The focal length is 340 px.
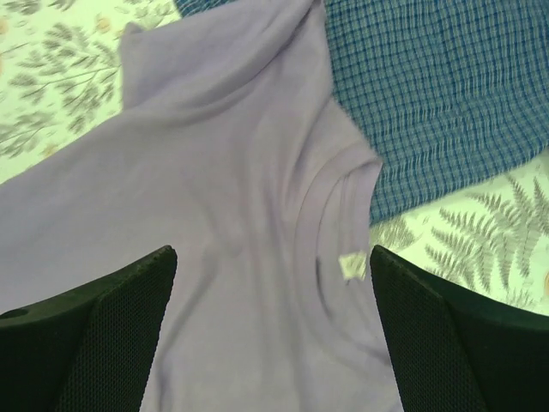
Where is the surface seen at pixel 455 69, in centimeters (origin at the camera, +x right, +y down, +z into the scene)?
(16.0, -12.4, 29.4)

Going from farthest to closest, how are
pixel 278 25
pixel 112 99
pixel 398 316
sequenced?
pixel 112 99 > pixel 278 25 > pixel 398 316

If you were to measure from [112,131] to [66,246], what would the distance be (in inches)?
4.65

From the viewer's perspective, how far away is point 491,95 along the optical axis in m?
0.293

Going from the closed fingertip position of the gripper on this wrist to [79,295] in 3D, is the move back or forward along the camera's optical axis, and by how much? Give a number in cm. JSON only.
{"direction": "back", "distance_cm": 6.0}

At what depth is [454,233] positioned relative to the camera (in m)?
0.319

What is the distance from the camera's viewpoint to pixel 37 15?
31.7 centimetres

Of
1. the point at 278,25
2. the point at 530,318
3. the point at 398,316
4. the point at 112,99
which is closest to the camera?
the point at 530,318

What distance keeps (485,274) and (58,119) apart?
43.3 centimetres

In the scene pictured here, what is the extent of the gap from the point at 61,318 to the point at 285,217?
25.0 centimetres

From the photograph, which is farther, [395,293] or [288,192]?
[288,192]

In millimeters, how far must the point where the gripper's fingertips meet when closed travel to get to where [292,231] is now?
169

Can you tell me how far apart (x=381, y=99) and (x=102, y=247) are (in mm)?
290

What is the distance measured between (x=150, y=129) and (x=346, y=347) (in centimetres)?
27.8

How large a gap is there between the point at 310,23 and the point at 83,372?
29.8 cm

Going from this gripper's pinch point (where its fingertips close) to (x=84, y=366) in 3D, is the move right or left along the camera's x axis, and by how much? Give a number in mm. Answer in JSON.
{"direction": "left", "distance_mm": 43}

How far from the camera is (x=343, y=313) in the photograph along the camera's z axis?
0.319 meters

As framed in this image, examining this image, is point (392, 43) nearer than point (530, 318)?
No

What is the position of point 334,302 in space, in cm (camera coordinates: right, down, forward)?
(5.6, 8.8, 31.9)

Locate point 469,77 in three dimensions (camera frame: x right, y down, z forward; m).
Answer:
(0.171, -0.116, 0.293)

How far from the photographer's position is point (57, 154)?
0.318m

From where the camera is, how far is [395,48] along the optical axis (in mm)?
296

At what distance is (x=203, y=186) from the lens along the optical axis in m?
0.318

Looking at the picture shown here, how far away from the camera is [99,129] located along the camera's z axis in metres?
0.317

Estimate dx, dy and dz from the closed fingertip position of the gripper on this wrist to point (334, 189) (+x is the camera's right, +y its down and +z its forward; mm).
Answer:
(53, -37, 143)

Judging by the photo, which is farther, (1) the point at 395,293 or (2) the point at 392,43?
(2) the point at 392,43

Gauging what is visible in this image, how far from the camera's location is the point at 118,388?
0.313 feet
